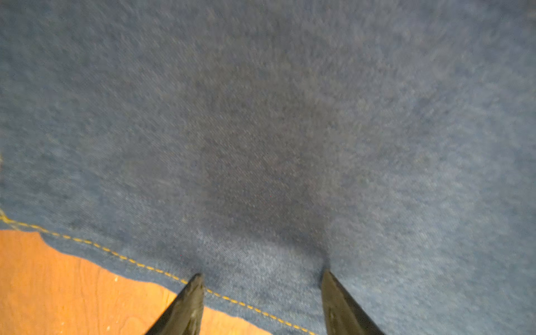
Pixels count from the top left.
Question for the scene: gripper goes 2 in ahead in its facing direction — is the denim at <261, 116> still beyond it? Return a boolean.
false
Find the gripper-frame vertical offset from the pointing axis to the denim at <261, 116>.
up 2.8 in
